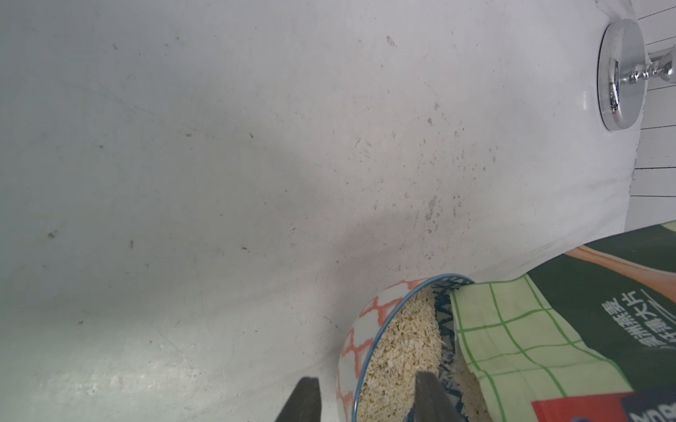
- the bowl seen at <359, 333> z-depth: 15.2 cm
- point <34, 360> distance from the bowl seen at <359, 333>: 12.9 cm
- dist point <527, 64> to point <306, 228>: 28.8 cm
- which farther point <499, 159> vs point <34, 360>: point <499, 159>
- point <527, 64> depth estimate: 30.0 cm
